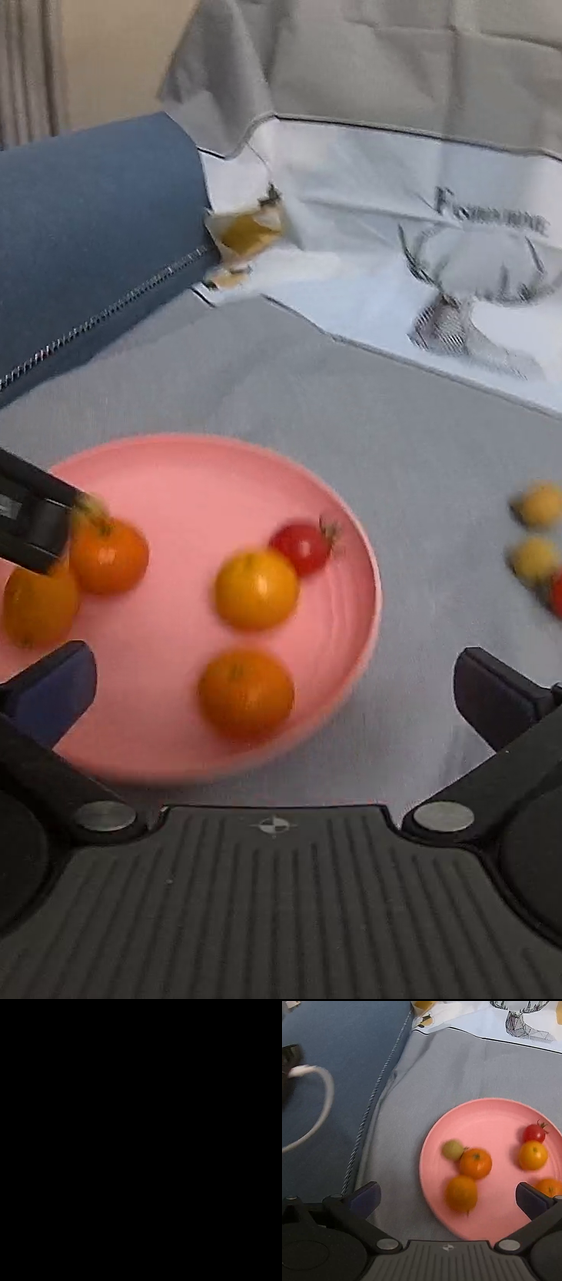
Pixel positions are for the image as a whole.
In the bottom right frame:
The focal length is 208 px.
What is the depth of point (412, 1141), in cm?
26.7
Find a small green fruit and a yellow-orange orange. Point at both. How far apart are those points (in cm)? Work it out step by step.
Small green fruit: pixel (452, 1151), depth ≈ 25.1 cm
Yellow-orange orange: pixel (533, 1156), depth ≈ 23.7 cm
Difference across the image ≈ 9.8 cm
Depth difference = 25.1 - 23.7 = 1.4 cm
Straight-line distance = √(difference across the image² + depth difference²) = √(9.8² + 1.4²) = 9.9 cm
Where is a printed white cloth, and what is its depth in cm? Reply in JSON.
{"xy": [539, 1011], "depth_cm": 44.6}
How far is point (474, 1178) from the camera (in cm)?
23.4
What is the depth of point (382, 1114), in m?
0.28
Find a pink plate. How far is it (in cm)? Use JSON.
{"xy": [483, 1114], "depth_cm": 29.1}
